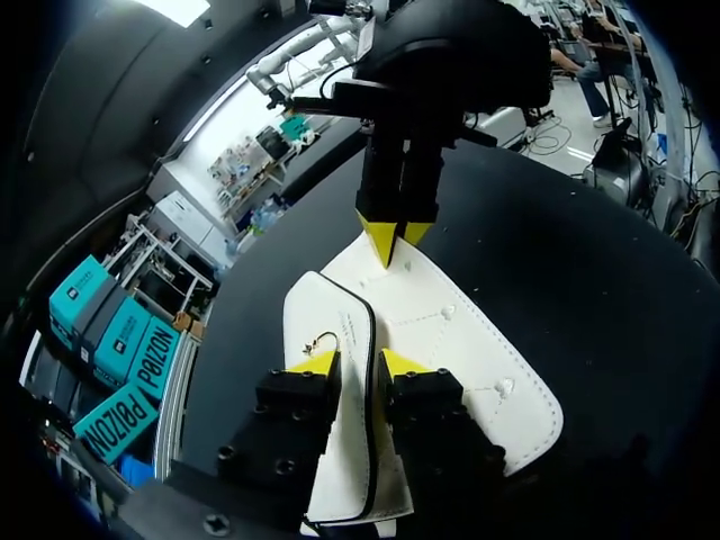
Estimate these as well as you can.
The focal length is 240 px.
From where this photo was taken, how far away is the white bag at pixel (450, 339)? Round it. The white bag at pixel (450, 339) is at a depth of 10 centimeters.
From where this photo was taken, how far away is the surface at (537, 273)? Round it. The surface at (537, 273) is at a depth of 13 centimeters.
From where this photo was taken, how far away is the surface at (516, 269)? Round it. The surface at (516, 269) is at a depth of 15 centimeters.
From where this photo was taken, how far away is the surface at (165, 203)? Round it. The surface at (165, 203) is at a depth of 312 centimeters.
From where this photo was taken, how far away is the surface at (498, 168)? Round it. The surface at (498, 168) is at a depth of 22 centimeters.
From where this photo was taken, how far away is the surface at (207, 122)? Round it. The surface at (207, 122) is at a depth of 360 centimeters.
